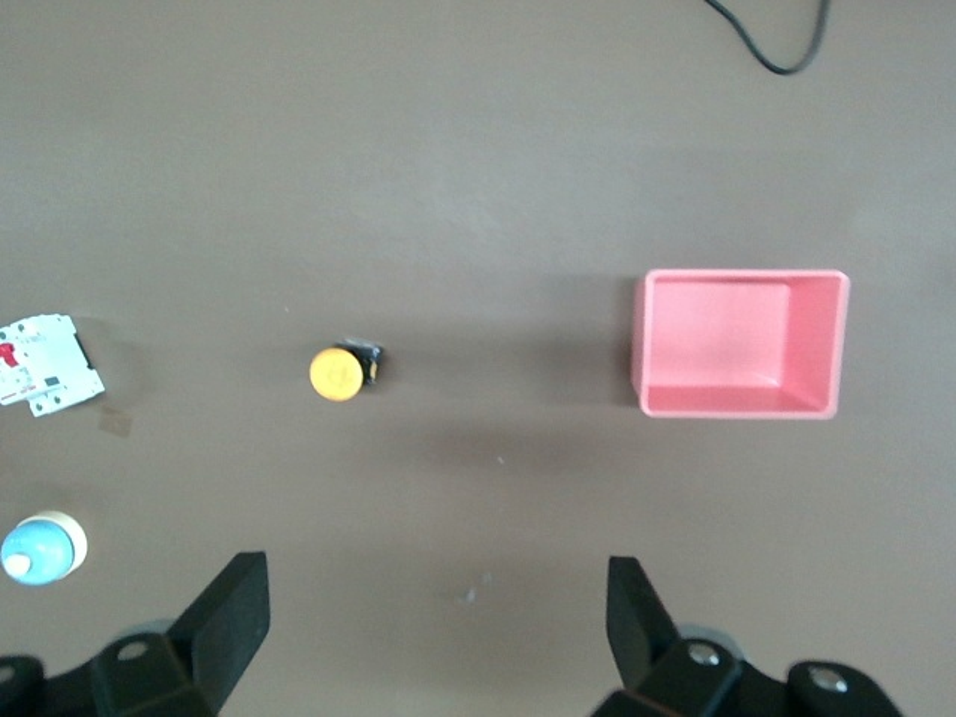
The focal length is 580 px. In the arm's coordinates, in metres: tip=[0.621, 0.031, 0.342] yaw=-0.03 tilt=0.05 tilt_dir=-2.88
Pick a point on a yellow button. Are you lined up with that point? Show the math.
Yellow button: pixel (336, 377)
Where the gripper would land: (483, 377)
Gap right in the picture ≈ -0.105 m
Gap up in the picture ≈ 0.014 m
Picture right, in the arm's axes = (cos(yaw), sin(yaw)) = (cos(-0.03), sin(-0.03)) = (1.000, -0.030)
Picture up, in the arm's axes = (-sin(yaw), cos(yaw)) = (0.030, 1.000)
Move = gap right × picture right + gap up × picture up = -0.105 × (1.000, -0.030) + 0.014 × (0.030, 1.000) = (-0.105, 0.017) m
Goal = tip + move = (0.621, 0.031) + (-0.105, 0.017) = (0.516, 0.048) m
Distance to move = √((-0.105)² + 0.017²) = 0.106 m
Lined up (within 0.02 m)? 0.106 ≥ 0.02, so no
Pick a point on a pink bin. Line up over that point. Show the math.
Pink bin: pixel (732, 344)
Where the gripper would land: (483, 377)
Gap right in the picture ≈ 0.213 m
Gap up in the picture ≈ 0.027 m
Picture right, in the arm's axes = (cos(yaw), sin(yaw)) = (cos(-0.03), sin(-0.03)) = (1.000, -0.030)
Picture up, in the arm's axes = (-sin(yaw), cos(yaw)) = (0.030, 1.000)
Move = gap right × picture right + gap up × picture up = 0.213 × (1.000, -0.030) + 0.027 × (0.030, 1.000) = (0.214, 0.021) m
Goal = tip + move = (0.621, 0.031) + (0.214, 0.021) = (0.835, 0.052) m
Distance to move = √(0.214² + 0.021²) = 0.215 m
Lined up to begin with (within 0.02 m)? 0.215 ≥ 0.02, so no
